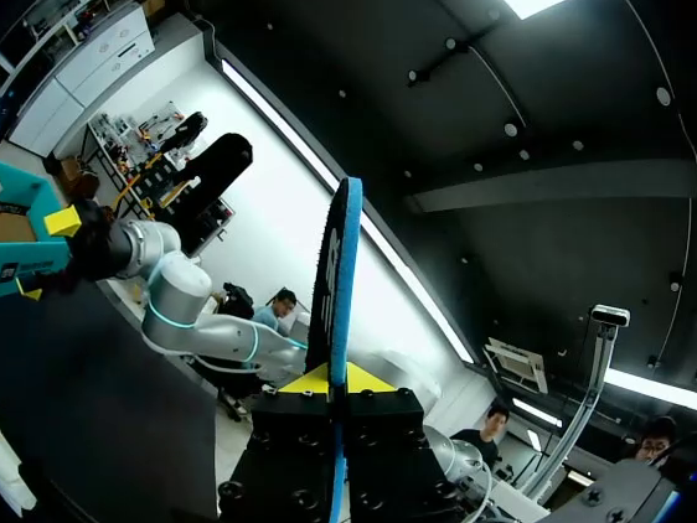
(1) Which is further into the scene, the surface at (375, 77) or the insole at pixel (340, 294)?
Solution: The surface at (375, 77)
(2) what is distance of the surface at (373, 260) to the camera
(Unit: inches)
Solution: 144.8 inches
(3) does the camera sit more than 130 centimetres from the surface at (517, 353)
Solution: Yes
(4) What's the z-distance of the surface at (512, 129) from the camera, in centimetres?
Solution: 160.5 centimetres
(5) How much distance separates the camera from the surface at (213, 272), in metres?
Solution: 2.806 metres
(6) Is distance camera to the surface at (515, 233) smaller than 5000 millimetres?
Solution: Yes
